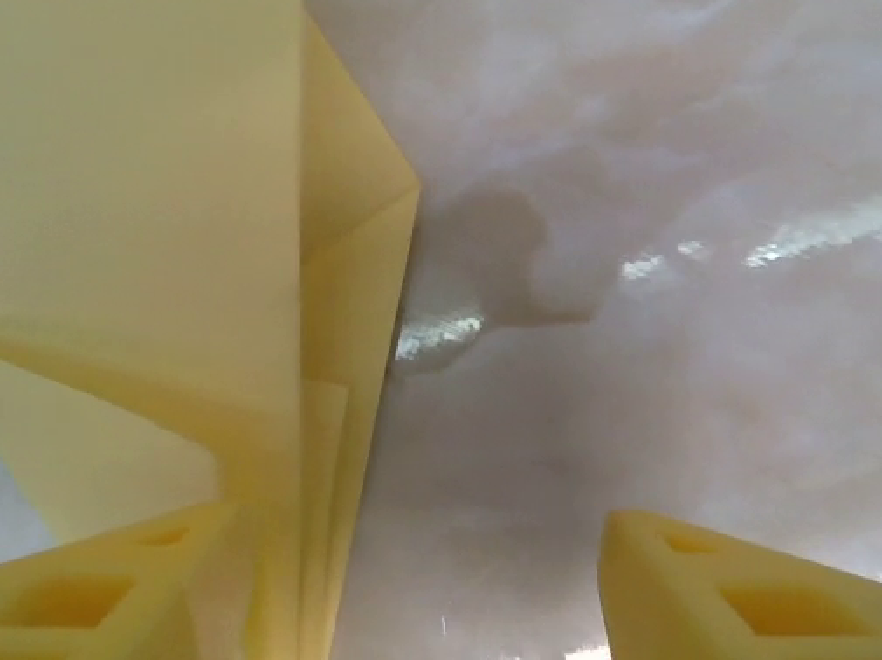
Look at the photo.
Q1. does the gripper need to shift left to line up with the folded yellow paper at column 102, row 126
Return JSON.
A1. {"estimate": true}

Q2. How far ahead of your fingertips is the folded yellow paper at column 102, row 126, counting only the way the gripper faces? Answer in m. No need to be exact. Return JSON.
A2. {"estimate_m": 0.06}

